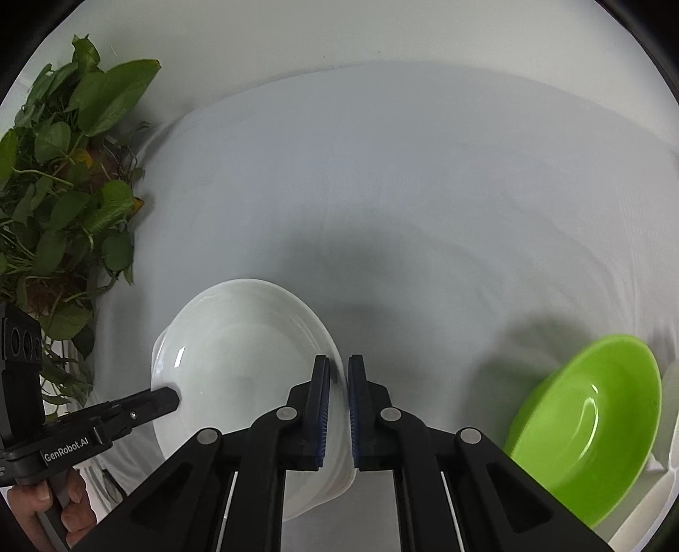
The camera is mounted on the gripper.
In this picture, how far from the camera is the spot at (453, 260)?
172 millimetres

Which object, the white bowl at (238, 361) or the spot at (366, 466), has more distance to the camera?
The white bowl at (238, 361)

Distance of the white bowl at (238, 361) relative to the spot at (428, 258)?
142 millimetres

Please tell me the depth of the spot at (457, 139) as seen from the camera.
187 millimetres

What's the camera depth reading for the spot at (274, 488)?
48 millimetres

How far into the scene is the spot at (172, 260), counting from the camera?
258 millimetres

